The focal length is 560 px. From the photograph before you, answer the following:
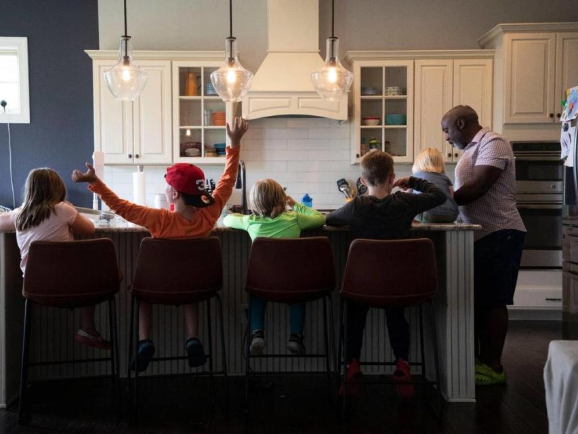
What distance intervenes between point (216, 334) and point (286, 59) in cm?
270

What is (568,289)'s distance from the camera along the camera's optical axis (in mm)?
3524

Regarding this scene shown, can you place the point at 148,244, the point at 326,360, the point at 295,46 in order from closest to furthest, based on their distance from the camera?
1. the point at 148,244
2. the point at 326,360
3. the point at 295,46

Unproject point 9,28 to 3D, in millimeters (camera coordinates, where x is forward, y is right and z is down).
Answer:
(5063, -2535, -1713)

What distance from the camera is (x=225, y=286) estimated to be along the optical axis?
3.02m

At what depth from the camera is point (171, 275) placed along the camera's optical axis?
2.47m

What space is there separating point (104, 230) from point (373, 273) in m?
1.30

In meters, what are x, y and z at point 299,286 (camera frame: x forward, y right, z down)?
(2.49, 0.04, 0.31)

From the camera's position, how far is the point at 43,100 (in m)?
5.12

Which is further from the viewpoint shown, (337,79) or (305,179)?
(305,179)

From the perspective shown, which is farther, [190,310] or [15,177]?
[15,177]

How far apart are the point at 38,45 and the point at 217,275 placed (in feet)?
12.2

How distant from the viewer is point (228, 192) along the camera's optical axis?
2795 mm

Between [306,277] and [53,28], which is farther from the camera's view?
[53,28]

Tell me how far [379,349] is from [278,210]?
40.1 inches

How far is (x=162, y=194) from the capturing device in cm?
356

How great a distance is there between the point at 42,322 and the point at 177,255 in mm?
994

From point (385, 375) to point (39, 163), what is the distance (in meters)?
3.75

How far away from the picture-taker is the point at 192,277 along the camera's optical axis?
2485 millimetres

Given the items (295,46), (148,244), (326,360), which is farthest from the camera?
(295,46)

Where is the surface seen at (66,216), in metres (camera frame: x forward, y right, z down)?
(2.60, -1.03, 0.00)

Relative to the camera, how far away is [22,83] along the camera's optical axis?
510cm

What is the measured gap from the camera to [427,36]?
5.30m
